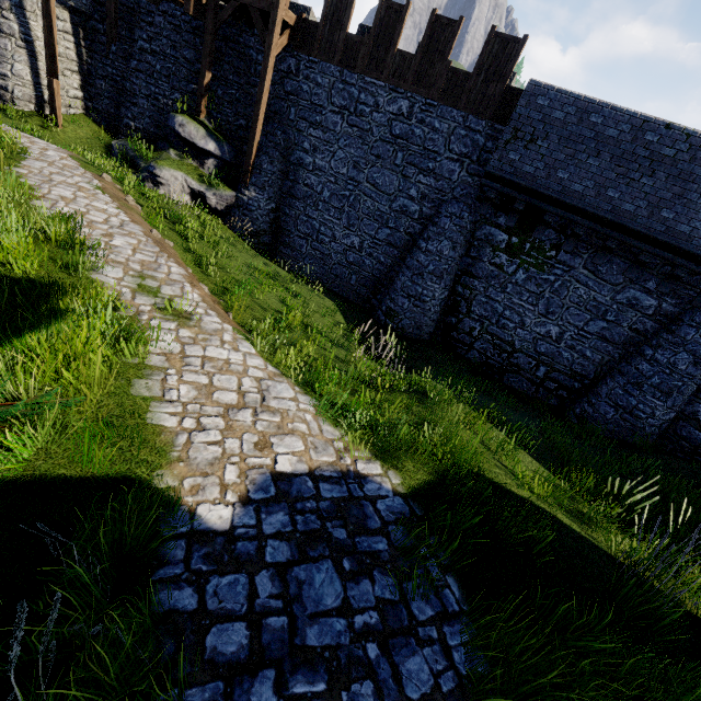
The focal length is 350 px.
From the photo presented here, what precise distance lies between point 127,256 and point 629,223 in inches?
521

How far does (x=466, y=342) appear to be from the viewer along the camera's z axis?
14.2m

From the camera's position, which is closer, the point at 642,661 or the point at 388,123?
the point at 642,661

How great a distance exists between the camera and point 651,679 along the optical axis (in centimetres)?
333

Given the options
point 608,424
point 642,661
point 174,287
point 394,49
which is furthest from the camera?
point 394,49

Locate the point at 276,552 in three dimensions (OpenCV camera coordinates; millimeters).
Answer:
(-692, 1892, 3281)

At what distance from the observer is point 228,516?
134 inches

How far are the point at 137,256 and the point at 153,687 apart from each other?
279 inches

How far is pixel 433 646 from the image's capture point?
310 cm

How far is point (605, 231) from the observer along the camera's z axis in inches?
423

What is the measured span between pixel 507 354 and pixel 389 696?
41.4 feet

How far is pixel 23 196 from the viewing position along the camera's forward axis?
24.0 ft

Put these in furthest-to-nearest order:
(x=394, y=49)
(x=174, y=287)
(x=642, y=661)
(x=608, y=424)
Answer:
(x=394, y=49), (x=608, y=424), (x=174, y=287), (x=642, y=661)

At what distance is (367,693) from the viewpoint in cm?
267

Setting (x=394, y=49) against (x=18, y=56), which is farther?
(x=18, y=56)

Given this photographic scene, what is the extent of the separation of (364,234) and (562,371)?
9.33 m

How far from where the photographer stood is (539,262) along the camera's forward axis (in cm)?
1215

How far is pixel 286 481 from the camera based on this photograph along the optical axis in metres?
3.96

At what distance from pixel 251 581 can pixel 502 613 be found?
7.87 ft

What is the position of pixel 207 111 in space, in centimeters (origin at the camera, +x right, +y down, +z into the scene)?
(-610, -1021, 1495)

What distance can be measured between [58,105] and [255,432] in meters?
18.2

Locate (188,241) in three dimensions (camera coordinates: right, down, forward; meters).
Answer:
(-5.12, -3.45, 11.11)

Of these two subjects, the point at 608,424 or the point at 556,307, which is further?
the point at 556,307
